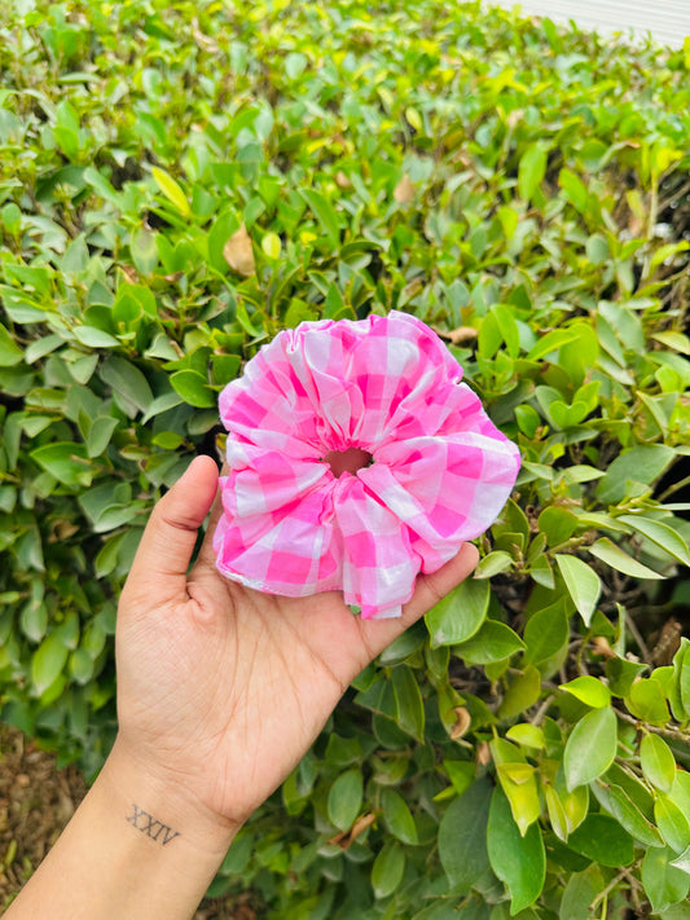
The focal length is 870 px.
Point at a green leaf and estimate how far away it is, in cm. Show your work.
Location: (466, 836)
Endpoints: (457, 887), (477, 780)
Size in the image = √((477 − 457)² + (887 − 780)²) = 109 px
Actual size ≈ 4.5 cm
Depth = focal length × actual size ÷ size in the image = 870 × 4.5 ÷ 109 = 35.9 cm
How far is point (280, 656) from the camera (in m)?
0.371
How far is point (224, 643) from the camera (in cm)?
36.8
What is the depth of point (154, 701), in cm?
35.9
